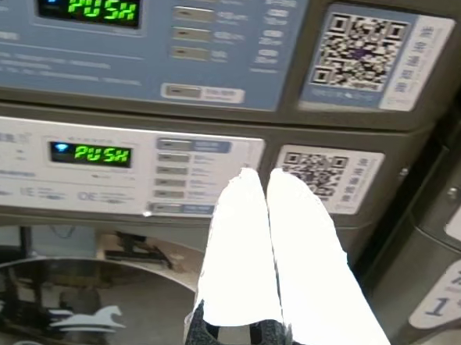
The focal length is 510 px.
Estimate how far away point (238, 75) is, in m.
0.397
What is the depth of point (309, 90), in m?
0.418
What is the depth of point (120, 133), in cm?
43.1
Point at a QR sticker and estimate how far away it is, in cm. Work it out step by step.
Position in the image: (362, 38)
Edge pixels: (354, 89), (365, 16)
Apparent size = √((365 - 354)² + (89 - 16)²) = 74 px
Physical size ≈ 6.0 cm
Distance = focal length · physical size / apparent size = 510 · 6.0 / 74 = 41.4 cm
